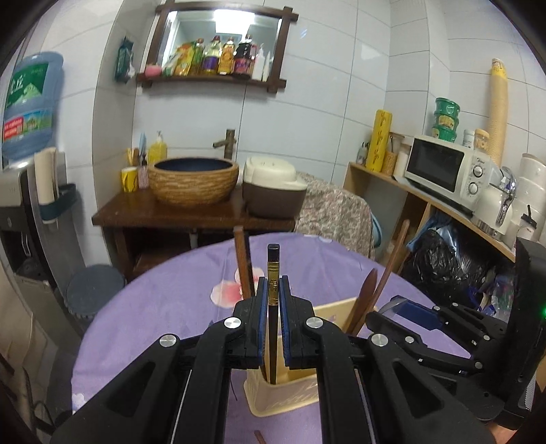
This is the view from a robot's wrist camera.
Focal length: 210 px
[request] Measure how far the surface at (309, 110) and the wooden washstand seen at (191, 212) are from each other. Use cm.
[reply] 83.6
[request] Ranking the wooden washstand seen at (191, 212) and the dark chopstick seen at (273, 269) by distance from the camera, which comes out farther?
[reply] wooden washstand
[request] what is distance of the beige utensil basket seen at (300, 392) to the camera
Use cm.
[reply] 15.3
